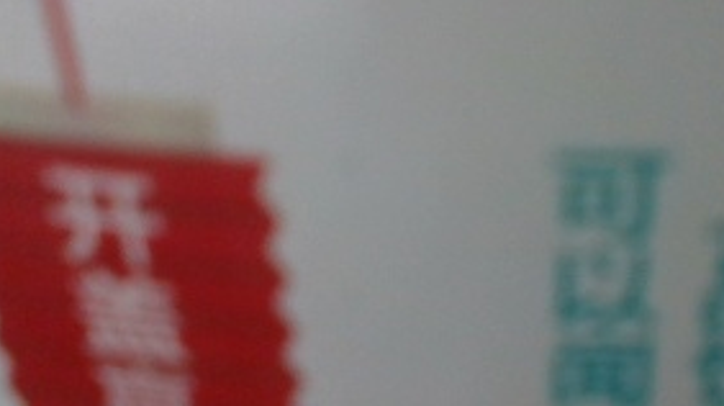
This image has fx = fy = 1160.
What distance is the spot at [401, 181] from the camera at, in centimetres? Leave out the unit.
7.4
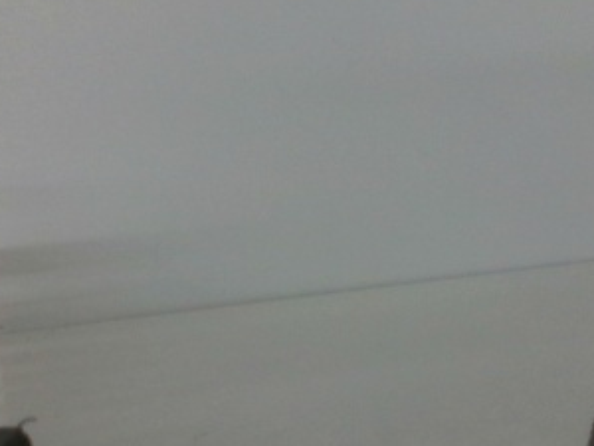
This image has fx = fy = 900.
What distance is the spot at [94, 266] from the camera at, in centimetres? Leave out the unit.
59.1
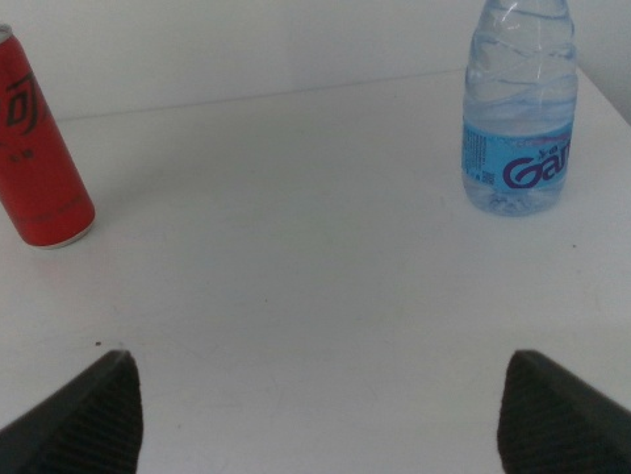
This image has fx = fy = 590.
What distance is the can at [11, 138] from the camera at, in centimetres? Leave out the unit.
37.4
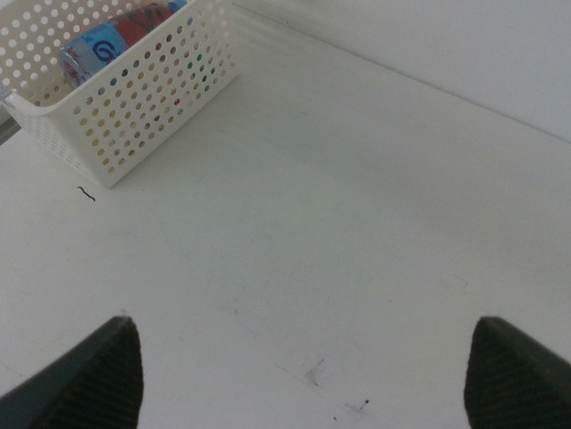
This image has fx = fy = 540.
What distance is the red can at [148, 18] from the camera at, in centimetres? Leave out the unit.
61.8
